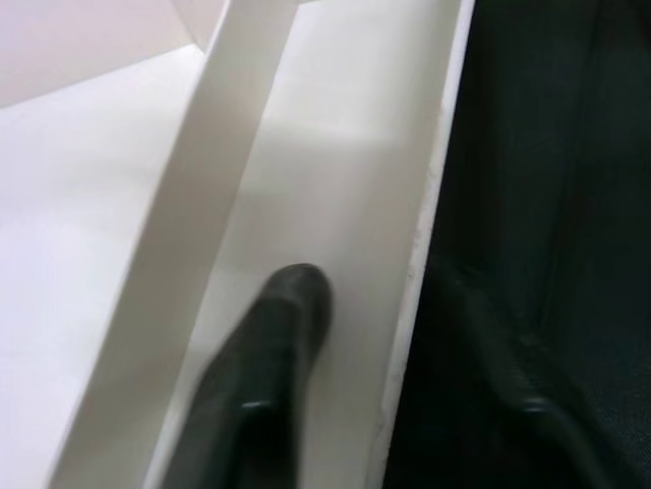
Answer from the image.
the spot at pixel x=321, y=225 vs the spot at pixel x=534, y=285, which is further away the spot at pixel x=321, y=225
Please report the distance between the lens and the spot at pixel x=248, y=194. ~14.3 cm
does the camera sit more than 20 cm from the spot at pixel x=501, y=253 no
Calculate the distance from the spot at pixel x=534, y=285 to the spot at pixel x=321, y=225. ~6.3 cm
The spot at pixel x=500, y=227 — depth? ~11.3 cm
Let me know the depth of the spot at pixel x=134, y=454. ~10.3 cm
